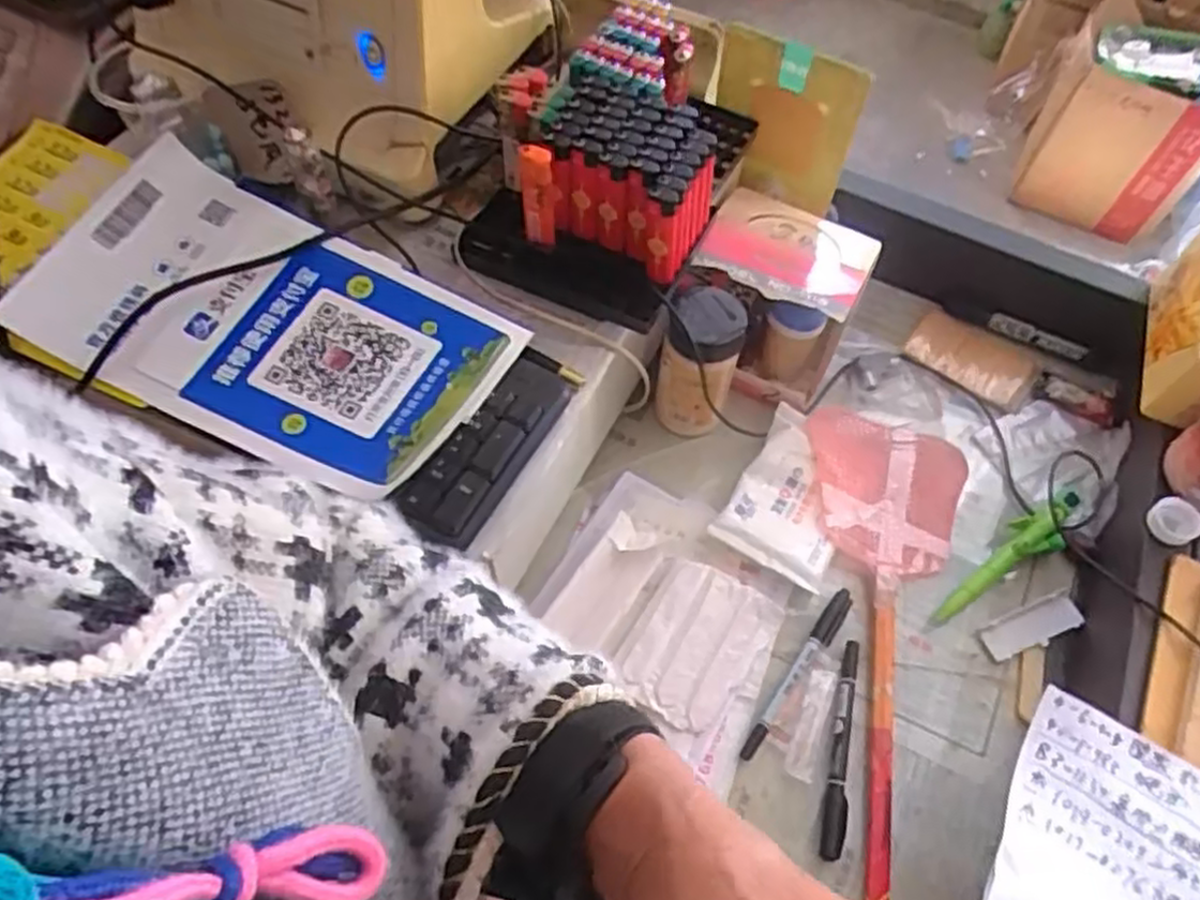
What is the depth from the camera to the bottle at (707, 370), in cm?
59.8
